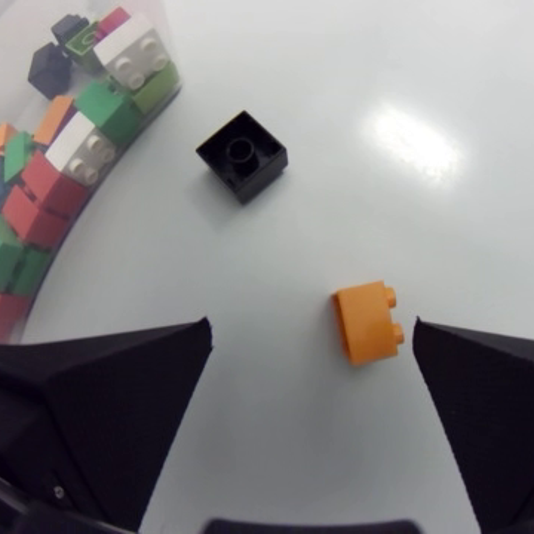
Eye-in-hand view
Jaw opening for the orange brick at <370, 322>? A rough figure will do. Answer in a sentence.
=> Width-wise, the orange brick at <370, 322> comes in at 21 millimetres.
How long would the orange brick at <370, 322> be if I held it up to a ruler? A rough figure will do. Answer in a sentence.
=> Lengthwise, the orange brick at <370, 322> comes in at around 31 millimetres.
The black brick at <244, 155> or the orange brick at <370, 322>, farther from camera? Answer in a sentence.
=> Between the black brick at <244, 155> and the orange brick at <370, 322>, the object deeper in the scene is the black brick.
